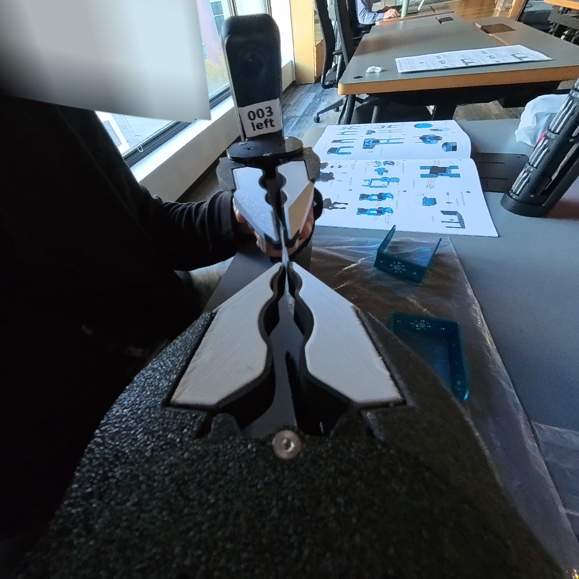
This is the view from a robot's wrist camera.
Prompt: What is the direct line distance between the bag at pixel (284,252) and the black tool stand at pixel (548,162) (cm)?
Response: 35.2 cm

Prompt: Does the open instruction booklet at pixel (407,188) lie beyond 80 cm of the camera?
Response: no

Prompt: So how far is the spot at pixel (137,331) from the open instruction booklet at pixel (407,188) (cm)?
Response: 45.5 cm

